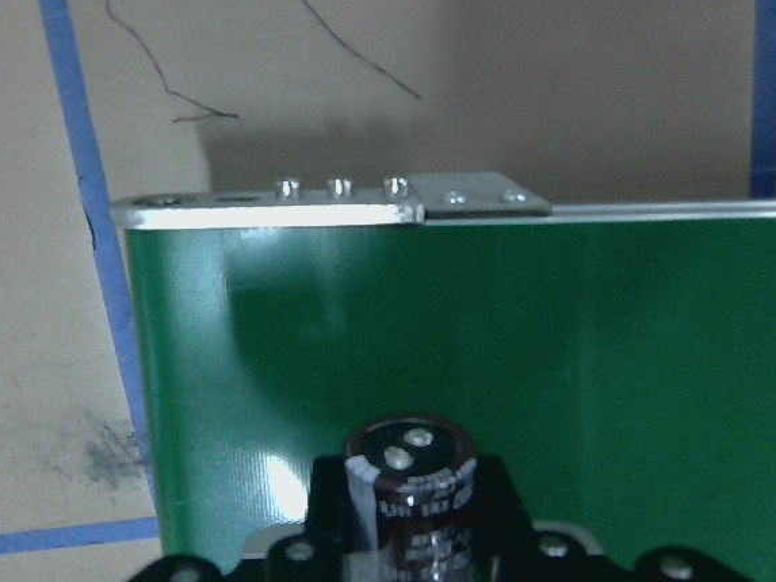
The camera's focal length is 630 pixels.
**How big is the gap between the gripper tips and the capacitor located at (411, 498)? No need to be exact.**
3 cm, roughly.

